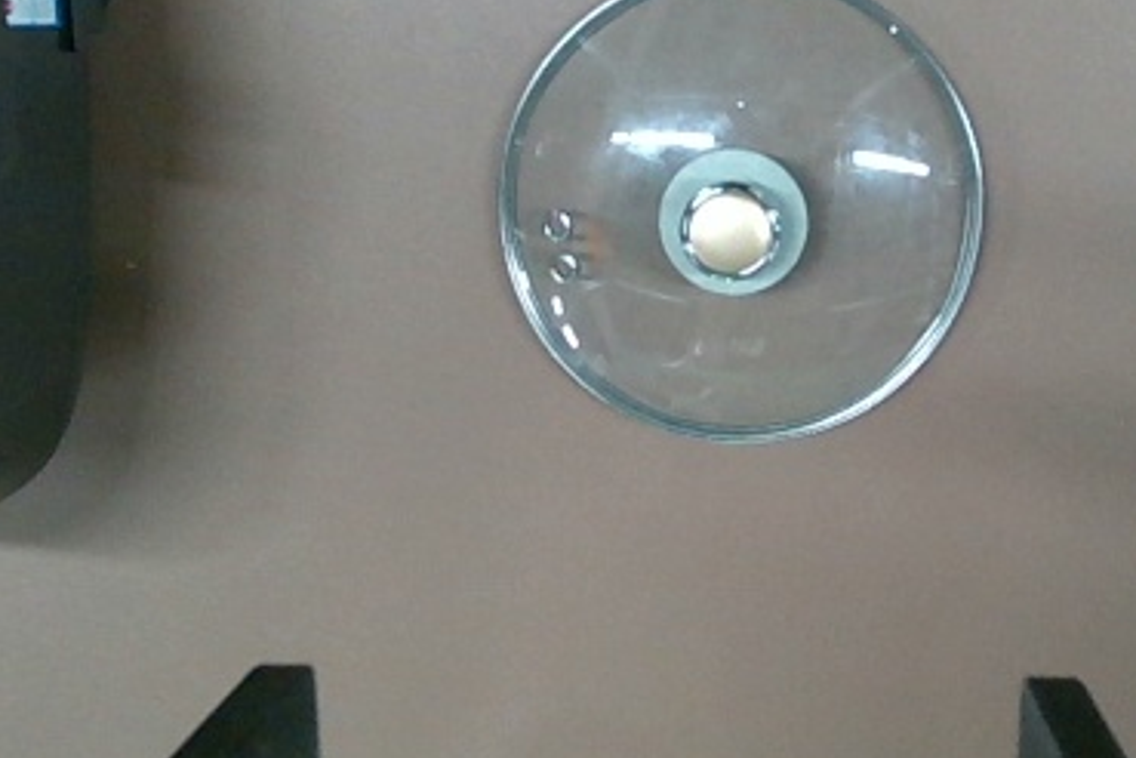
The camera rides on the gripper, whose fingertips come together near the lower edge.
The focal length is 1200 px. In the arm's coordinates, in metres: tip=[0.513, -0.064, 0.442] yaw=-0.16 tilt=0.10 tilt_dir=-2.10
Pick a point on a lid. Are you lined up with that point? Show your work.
Lid: at (746, 161)
Where the gripper would land: (752, 272)
Gap right in the image: about -0.002 m
Gap up in the image: about 0.049 m
Image right, in the arm's axes = (cos(yaw), sin(yaw)) = (cos(-0.16), sin(-0.16)) = (0.987, -0.159)
Image up, in the arm's axes = (-sin(yaw), cos(yaw)) = (0.159, 0.987)
Move = gap right * image right + gap up * image up = -0.002 * (0.987, -0.159) + 0.049 * (0.159, 0.987) = (0.006, 0.049) m
New position = tip + move = (0.513, -0.064) + (0.006, 0.049) = (0.519, -0.015) m
Distance to move = sqrt(0.006^2 + 0.049^2) = 0.049 m
Lined up (within 0.02 m)? 0.049 >= 0.02, so no
